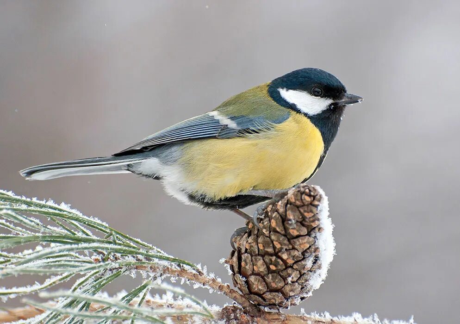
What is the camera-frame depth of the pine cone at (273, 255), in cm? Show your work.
Edges: (234, 286), (329, 208)
Physical span across the line of sight ≈ 4.8 cm
Span in pixels = sqrt((329 - 234)^2 + (286 - 208)^2) = 123 px
Focal length ≈ 7550 px
Depth = focal length * physical span / span in pixels = 7550 * 4.8 / 123 = 294.6 cm
